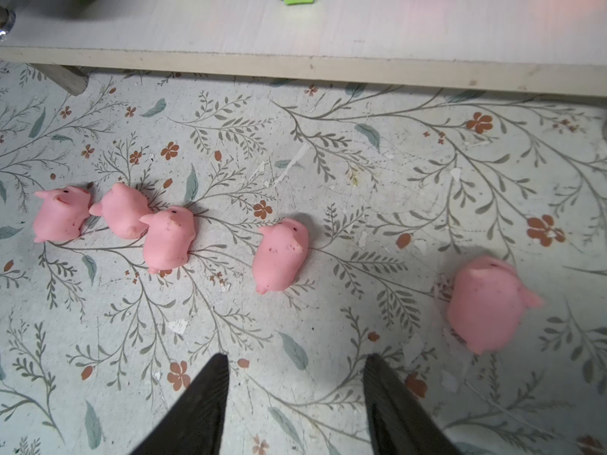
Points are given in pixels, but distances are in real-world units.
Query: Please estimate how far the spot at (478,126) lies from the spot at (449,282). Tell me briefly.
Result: About 10.3 cm.
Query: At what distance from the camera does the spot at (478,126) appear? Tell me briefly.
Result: About 17.7 cm from the camera.
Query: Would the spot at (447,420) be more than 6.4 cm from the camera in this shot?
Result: yes
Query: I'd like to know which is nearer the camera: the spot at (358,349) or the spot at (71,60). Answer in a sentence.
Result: That's the spot at (358,349).
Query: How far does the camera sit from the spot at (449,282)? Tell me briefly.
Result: 16.0 cm.
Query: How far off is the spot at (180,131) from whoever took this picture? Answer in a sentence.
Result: That's 22.4 cm.
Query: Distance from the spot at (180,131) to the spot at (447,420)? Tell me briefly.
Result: Estimated: 27.3 cm.
